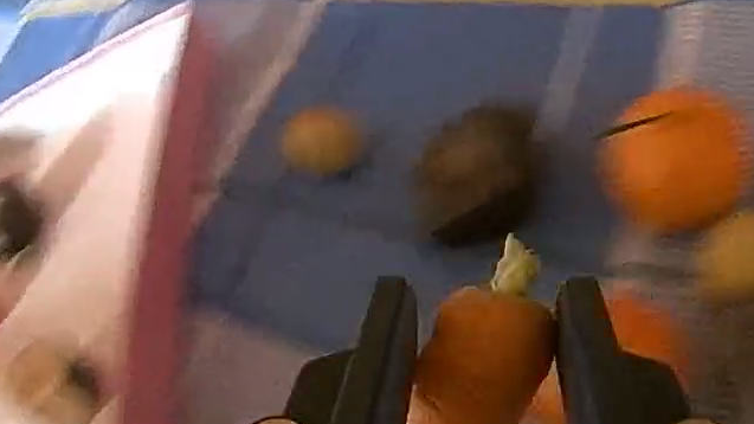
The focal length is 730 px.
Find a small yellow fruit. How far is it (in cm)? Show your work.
Location: (321, 142)
Opposite edges: (283, 130), (364, 152)
Apparent span = √((364 − 283)² + (152 − 130)²) = 84 px
Real span ≈ 3.1 cm
Distance = focal length × real span ÷ apparent span = 730 × 3.1 ÷ 84 = 26.9 cm
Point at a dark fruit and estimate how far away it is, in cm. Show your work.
Location: (478, 174)
Opposite edges: (471, 107), (486, 244)
Apparent span = √((486 − 471)² + (244 − 107)²) = 138 px
Real span ≈ 4.2 cm
Distance = focal length × real span ÷ apparent span = 730 × 4.2 ÷ 138 = 22.2 cm
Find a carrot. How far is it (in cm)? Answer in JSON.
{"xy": [469, 385], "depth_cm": 10.5}
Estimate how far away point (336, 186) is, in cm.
26.3
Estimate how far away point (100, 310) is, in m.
0.260
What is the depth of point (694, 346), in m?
0.183
